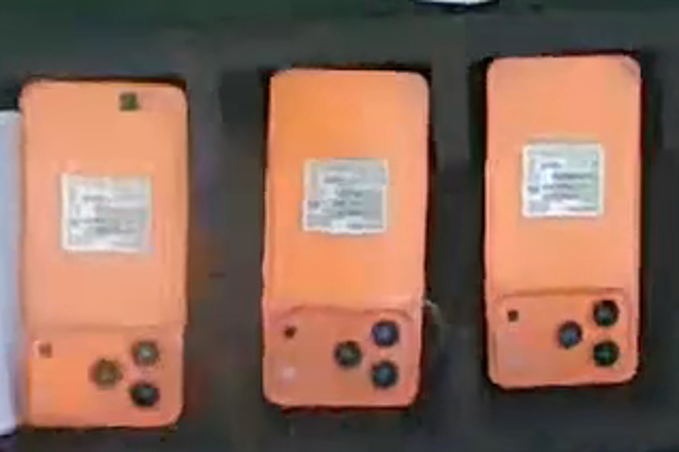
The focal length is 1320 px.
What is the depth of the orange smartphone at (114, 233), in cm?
63.2
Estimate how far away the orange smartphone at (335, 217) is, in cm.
64.8
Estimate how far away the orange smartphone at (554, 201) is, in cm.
66.1
